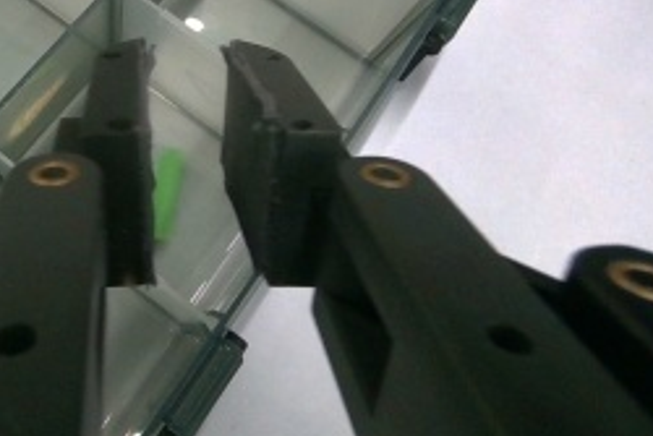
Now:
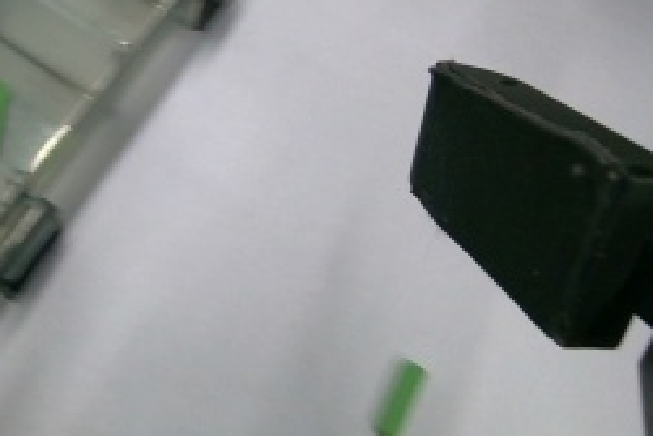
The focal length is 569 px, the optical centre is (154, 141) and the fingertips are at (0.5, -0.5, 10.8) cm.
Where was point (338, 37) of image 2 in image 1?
[565, 88]
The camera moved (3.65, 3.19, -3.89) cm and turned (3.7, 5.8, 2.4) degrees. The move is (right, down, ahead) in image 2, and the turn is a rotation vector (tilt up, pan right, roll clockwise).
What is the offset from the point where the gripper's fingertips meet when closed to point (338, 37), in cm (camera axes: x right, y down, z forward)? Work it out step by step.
In image 1: (565, 88)
Lens distortion: small
Without the rotation = (565, 88) rotated by (-3.7, -5.8, -2.4) degrees = (480, 112)
Disparity in x = 480 − 338 = 142 px
Pixels from centre = 480 − 154 = 326 px
Depth = (focal length × move right − pixels from centre × move ahead) / disparity = (569 × 3.65 − 326 × (-3.89)) / 142 = (2076.85 − (-1268.14)) / 142 = 3344.99 / 142 = 23.6 cm
Right of the camera = (x − centre x) × depth / focal length = (338 − 154) × 23.6 / 569 = 7.6 cm
Down from the camera = (y − centre y) × depth / focal length = (37 − 141) × 23.6 / 569 = -4.3 cm
Offset = (right, down, depth) − fingertips = (7.6, -4.3, 23.6) − (0.5, -0.5, 10.8) = (7.1, -3.8, 12.8) cm
Is that point where the fingertips would close? no
